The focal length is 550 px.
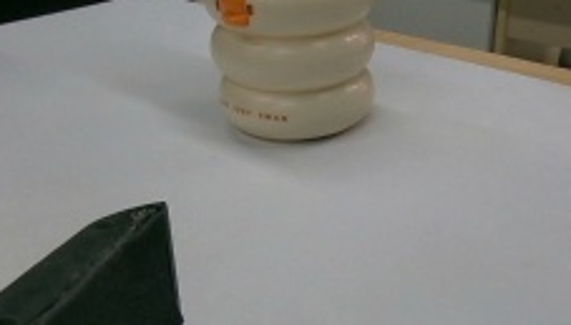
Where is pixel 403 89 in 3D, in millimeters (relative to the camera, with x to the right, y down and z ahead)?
(92, -56, 415)

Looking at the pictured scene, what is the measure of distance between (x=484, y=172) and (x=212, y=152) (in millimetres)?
163

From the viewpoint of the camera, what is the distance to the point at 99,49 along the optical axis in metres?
0.544

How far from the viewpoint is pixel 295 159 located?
328mm

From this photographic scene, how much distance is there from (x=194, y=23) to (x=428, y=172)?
380mm

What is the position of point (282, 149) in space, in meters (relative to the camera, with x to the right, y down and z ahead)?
(0.000, -0.007, 0.342)

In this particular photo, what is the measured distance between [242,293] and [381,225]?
0.075 m

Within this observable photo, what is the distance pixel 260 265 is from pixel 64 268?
0.176m

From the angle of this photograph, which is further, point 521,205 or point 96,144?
point 96,144

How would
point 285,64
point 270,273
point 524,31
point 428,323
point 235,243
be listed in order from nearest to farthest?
point 428,323
point 270,273
point 235,243
point 285,64
point 524,31

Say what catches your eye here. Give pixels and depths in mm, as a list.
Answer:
- holder [293, 44]: 317 mm

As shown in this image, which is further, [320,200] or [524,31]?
[524,31]

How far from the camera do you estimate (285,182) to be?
308mm

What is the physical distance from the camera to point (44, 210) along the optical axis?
0.993 feet

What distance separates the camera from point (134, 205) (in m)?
0.302

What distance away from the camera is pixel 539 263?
226 millimetres

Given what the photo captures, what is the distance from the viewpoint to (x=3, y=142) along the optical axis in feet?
1.242

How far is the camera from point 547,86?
403 millimetres
